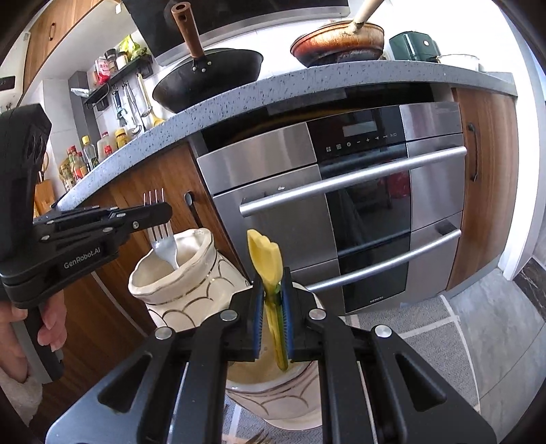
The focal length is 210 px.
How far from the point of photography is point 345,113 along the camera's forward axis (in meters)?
0.311

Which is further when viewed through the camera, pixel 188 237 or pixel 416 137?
pixel 416 137

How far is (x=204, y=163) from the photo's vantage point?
1.135 ft

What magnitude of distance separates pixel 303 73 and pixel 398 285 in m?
0.549

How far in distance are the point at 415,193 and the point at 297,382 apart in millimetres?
438

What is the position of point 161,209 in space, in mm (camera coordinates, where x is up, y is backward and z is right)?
(12, -160, -91)

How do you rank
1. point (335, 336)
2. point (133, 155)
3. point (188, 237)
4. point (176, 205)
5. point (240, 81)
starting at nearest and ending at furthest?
point (335, 336)
point (188, 237)
point (133, 155)
point (176, 205)
point (240, 81)

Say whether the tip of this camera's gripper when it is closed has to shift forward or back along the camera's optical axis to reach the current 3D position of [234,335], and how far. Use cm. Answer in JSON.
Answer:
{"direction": "back", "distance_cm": 5.8}

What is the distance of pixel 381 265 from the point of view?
1.305ft

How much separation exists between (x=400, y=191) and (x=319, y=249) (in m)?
0.213

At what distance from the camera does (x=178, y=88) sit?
418 millimetres

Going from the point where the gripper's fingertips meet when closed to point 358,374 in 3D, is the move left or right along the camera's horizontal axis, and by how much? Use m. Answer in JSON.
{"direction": "right", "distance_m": 0.026}

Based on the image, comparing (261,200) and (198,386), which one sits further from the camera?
(261,200)

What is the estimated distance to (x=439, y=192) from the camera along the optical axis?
367mm

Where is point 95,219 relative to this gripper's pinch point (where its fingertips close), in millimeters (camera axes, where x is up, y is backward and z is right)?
(40, -5, -150)

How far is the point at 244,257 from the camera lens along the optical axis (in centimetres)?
43.1

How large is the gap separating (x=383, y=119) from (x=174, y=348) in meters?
0.421

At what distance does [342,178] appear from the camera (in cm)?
31.8

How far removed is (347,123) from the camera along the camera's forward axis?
0.318m

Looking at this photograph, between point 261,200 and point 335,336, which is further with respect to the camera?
point 261,200

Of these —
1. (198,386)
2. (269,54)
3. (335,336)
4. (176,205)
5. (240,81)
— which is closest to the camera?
(198,386)

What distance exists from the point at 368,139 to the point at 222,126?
27.2cm

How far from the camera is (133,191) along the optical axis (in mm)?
361

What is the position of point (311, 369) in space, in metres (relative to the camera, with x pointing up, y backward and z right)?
(-0.073, -0.086, 0.021)

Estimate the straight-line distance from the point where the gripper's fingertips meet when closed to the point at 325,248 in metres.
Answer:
0.318

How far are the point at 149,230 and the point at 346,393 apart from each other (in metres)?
0.179

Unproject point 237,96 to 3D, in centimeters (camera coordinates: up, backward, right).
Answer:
(19.3, -27.3, -4.9)
